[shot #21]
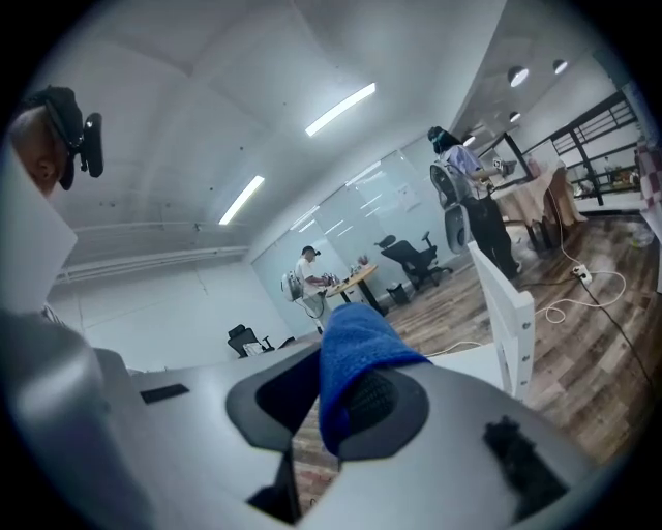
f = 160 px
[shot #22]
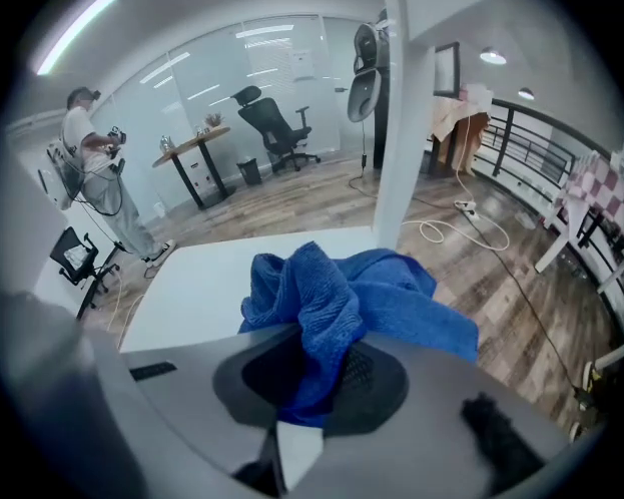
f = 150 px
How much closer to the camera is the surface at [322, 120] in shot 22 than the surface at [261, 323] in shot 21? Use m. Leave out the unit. 1.45
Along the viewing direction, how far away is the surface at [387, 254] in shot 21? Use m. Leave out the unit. 2.31
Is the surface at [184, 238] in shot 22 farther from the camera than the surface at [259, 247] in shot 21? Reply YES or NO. NO.
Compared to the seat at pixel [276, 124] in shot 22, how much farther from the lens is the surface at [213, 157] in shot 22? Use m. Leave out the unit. 0.55
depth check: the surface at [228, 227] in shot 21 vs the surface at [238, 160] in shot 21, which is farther surface at [228, 227] in shot 21
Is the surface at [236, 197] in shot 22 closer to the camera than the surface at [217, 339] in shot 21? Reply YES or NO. YES.
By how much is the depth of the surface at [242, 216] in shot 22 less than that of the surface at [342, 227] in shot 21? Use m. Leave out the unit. 1.88
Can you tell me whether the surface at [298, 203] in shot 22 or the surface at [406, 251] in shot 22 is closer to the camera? surface at [406, 251] in shot 22
